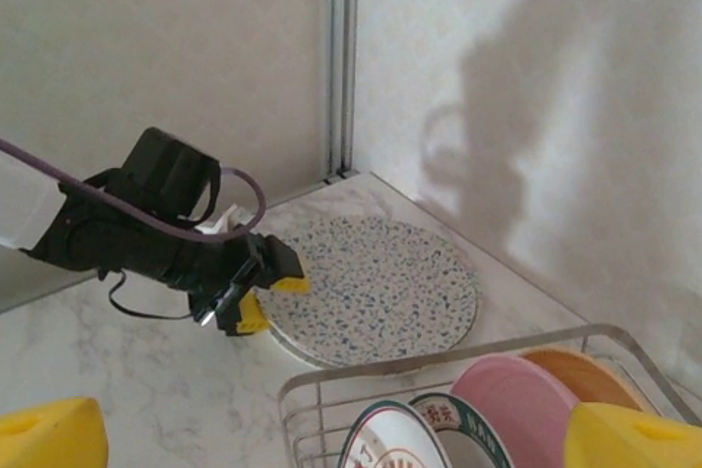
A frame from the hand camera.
**Question:** If the gripper moves 0.08 metres in the direction it points, is it still short of the orange plate at pixel (x=587, y=378), or not? (yes/no)
**Answer:** Yes.

**Question:** In the direction the gripper is pointing, how far off is the pink plate at pixel (x=525, y=404)? Round it.
**Answer:** 0.20 metres.

**Question:** right of the claw: the orange plate at pixel (x=587, y=378)? (yes/no)
**Answer:** Yes.

**Question:** How far must the arm move sideways so the gripper is aligned with the pink plate at pixel (x=525, y=404)? Round it.
**Answer:** Right by 0.12 metres.

